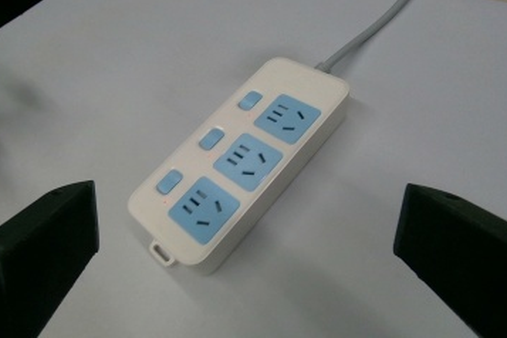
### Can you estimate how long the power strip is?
17.5 centimetres

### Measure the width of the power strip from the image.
7.4 centimetres

